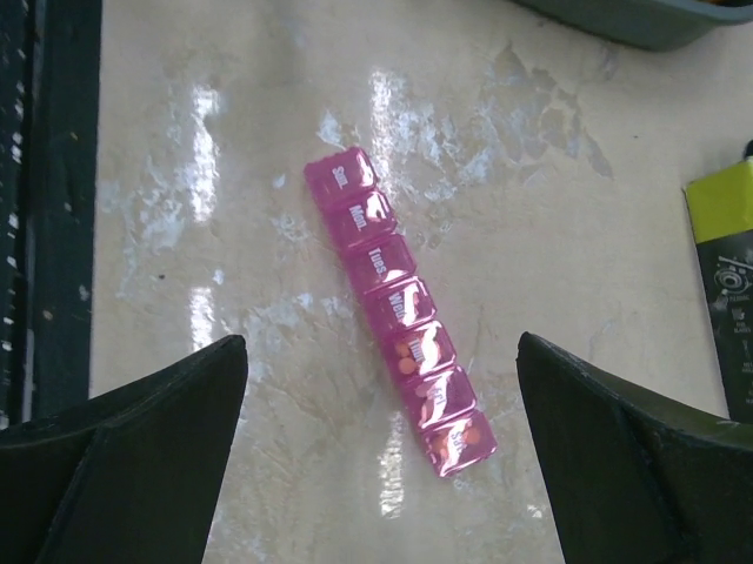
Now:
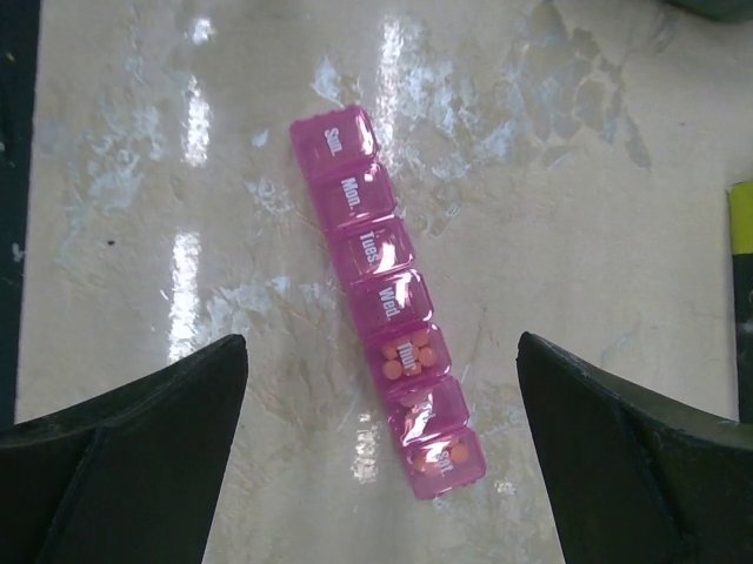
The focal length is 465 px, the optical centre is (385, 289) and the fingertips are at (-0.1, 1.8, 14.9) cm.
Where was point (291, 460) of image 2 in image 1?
[324, 453]
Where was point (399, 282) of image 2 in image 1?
[406, 290]
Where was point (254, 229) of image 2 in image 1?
[279, 256]
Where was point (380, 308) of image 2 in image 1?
[391, 312]
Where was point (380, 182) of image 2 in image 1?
[382, 207]
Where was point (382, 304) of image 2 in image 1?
[392, 308]
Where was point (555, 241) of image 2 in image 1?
[537, 245]
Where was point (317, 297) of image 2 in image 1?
[336, 309]
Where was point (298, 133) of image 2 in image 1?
[310, 173]
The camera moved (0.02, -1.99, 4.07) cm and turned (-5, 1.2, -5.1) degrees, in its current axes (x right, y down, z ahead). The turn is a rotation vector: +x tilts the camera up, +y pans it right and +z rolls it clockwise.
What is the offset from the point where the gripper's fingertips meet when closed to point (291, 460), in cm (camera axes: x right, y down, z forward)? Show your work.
Match in image 1: (324, 453)
Lens distortion: small
With the camera's turn undone = (324, 453) rotated by (5, -1.2, 5.1) degrees = (304, 403)
Disparity in y = 403 − 460 = -57 px
Pixels from centre = 403 − 289 = 114 px
Depth = (focal length × move down − pixels from centre × move ahead) ÷ disparity = (465 × (-1.99) − 114 × 4.07) ÷ (-57) = (-925.35 − 463.98) ÷ (-57) = -1389.33 ÷ (-57) = 24.4 cm
Right of the camera = (x − centre x) × depth ÷ focal length = (291 − 385) × 24.4 ÷ 465 = -4.9 cm
Down from the camera = (y − centre y) × depth ÷ focal length = (460 − 289) × 24.4 ÷ 465 = 9.0 cm
Offset = (right, down, depth) − fingertips = (-4.9, 9.0, 24.4) − (-0.1, 1.8, 14.9) = (-4.8, 7.2, 9.5) cm
If I closed now, would that point be between the fingertips? no
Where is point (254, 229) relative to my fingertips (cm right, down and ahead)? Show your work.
Match in image 1: (279, 256)
Lens distortion: small
With the camera's turn undone = (279, 256) rotated by (5, -1.2, 5.1) degrees = (273, 205)
Disparity in y = 205 − 229 = -24 px
Pixels from centre = 205 − 289 = -84 px
Depth = (focal length × move down − pixels from centre × move ahead) ÷ disparity = (465 × (-1.99) − (-84) × 4.07) ÷ (-24) = (-925.35 − (-341.88)) ÷ (-24) = -583.47 ÷ (-24) = 24.3 cm
Right of the camera = (x − centre x) × depth ÷ focal length = (254 − 385) × 24.3 ÷ 465 = -6.8 cm
Down from the camera = (y − centre y) × depth ÷ focal length = (229 − 289) × 24.3 ÷ 465 = -3.1 cm
Offset = (right, down, depth) − fingertips = (-6.8, -3.1, 24.3) − (-0.1, 1.8, 14.9) = (-6.7, -4.9, 9.4) cm
If I closed now, would that point be between the fingertips? no
